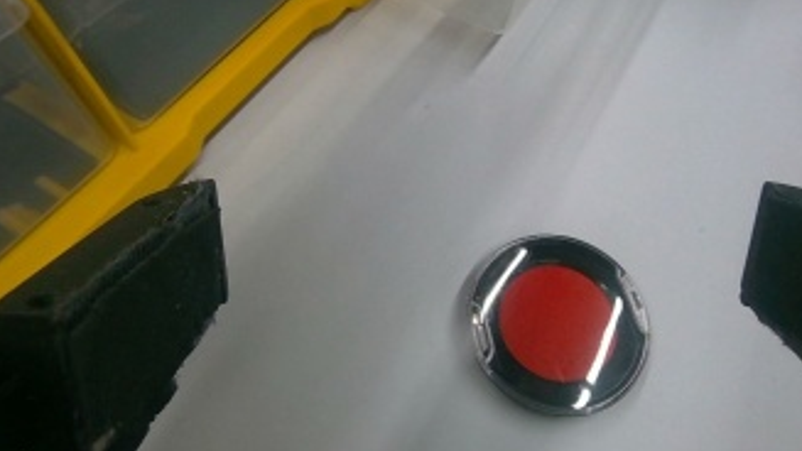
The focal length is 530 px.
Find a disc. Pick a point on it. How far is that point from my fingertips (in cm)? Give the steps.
Where the fingertips would meet: at (482, 199), depth: about 11.4 cm
Disc: at (555, 322), depth: about 18.4 cm
Ahead = object depth - fingertip depth = 18.4 - 11.4 = 7.0 cm
Right of the fingertips: about 3.1 cm
Down from the fingertips: about 4.7 cm
Distance = sqrt(ahead^2 + right^2 + down^2) = sqrt(7.0^2 + 3.1^2 + 4.7^2) = 9.0 cm
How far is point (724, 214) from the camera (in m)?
0.219
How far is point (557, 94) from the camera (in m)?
0.255
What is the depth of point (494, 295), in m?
0.189
